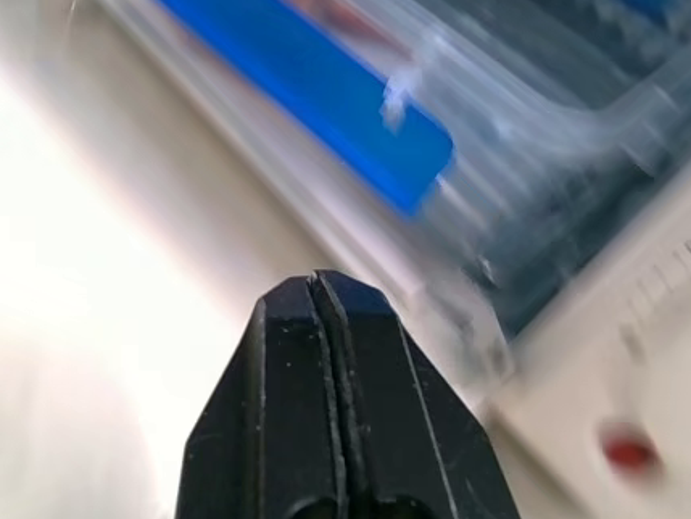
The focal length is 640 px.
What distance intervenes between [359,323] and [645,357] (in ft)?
0.34

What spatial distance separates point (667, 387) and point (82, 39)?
247mm

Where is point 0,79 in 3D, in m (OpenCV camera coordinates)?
(-0.130, -0.068, 0.227)

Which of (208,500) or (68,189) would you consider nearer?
(208,500)

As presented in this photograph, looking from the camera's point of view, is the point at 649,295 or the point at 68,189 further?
the point at 68,189

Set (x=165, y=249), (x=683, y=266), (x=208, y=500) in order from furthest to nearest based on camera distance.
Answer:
(x=165, y=249), (x=683, y=266), (x=208, y=500)

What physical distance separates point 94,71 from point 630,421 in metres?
0.22

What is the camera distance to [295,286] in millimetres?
86

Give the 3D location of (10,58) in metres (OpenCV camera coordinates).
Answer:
(-0.132, -0.079, 0.236)

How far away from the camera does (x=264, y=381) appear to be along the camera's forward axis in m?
0.07

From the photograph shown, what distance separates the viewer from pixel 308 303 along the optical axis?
0.08 meters

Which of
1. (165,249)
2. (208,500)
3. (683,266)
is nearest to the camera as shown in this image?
(208,500)

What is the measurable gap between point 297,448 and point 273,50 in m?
0.14

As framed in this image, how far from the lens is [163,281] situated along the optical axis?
0.631 feet

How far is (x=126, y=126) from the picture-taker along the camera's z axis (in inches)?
9.18

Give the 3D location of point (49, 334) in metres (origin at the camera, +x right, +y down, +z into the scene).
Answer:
(-0.079, 0.020, 0.164)

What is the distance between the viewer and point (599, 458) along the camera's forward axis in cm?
17.3

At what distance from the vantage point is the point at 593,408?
6.61 inches

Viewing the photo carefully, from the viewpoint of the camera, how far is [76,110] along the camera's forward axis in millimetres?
230

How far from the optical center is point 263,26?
0.18 m

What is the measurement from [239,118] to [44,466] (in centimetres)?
13.1

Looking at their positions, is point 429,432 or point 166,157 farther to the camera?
point 166,157
